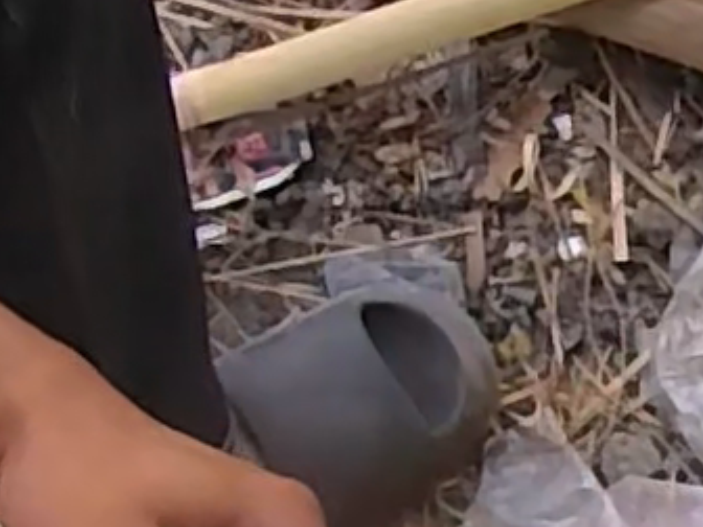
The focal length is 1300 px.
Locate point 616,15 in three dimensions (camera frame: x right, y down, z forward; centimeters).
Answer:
(15.5, -14.6, 76.4)

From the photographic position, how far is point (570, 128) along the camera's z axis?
809 mm

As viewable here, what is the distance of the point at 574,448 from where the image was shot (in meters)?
0.75

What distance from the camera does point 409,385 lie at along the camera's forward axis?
2.398 feet

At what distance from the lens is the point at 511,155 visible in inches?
31.76

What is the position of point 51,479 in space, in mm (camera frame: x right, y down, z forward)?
(-86, 62, 375)

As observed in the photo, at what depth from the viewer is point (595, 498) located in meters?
0.72

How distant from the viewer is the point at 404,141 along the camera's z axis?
2.678 feet

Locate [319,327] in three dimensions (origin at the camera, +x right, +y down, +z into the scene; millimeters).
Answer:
(-19, 37, 763)

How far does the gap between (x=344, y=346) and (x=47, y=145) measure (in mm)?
273

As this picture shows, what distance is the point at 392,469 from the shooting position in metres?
0.76

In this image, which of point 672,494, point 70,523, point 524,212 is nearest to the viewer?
point 70,523

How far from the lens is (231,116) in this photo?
80.5 cm

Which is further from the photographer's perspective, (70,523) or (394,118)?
(394,118)

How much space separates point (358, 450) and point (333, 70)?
0.23 metres

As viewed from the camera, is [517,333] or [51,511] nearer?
[51,511]

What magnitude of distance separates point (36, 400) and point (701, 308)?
1.480 feet

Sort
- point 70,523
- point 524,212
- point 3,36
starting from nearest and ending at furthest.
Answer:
point 70,523 < point 3,36 < point 524,212

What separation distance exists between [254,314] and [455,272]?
12.6 cm

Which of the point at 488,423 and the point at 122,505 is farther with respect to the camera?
the point at 488,423

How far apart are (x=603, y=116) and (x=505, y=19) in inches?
3.77

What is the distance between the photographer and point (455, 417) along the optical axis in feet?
2.39

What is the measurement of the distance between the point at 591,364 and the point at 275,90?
0.831ft
